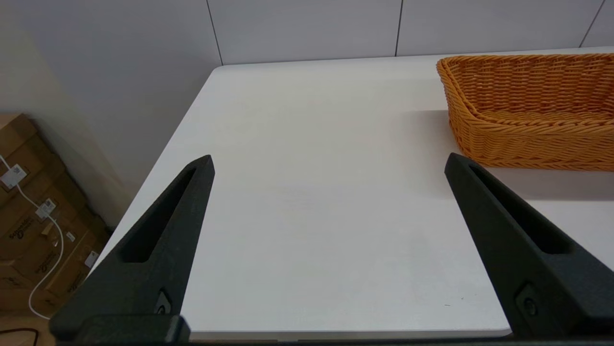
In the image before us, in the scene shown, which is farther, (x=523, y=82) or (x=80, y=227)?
(x=80, y=227)

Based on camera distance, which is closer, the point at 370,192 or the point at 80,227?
the point at 370,192

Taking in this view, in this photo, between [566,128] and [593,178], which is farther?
[593,178]

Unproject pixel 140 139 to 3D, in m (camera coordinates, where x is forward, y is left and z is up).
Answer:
(0.846, 0.471, 0.105)

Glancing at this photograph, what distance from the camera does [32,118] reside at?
2.698ft

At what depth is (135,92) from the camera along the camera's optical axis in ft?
2.468

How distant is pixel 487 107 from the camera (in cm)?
49.6

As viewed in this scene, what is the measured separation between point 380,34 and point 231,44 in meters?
0.329

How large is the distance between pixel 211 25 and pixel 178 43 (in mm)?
89

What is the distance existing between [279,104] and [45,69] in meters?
0.608

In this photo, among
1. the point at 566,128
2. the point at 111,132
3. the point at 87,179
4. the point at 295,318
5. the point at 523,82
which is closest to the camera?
the point at 295,318

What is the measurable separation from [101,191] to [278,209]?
916mm

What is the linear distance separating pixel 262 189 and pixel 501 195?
329mm

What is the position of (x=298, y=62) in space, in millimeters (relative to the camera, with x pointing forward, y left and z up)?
(705, 31, 261)

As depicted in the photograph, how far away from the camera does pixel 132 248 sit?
0.079 metres

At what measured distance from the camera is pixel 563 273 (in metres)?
0.068

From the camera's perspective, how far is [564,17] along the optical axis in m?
0.664

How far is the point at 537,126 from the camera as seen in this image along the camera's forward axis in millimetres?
330

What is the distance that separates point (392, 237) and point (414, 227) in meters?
0.030

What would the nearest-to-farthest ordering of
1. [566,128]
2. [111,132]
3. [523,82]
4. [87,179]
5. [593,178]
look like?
[566,128] < [593,178] < [523,82] < [111,132] < [87,179]

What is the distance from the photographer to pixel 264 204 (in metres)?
0.381

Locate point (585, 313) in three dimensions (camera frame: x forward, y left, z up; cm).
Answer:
(6.1, -5.5, -2.7)

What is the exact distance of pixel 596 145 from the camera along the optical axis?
0.355 metres
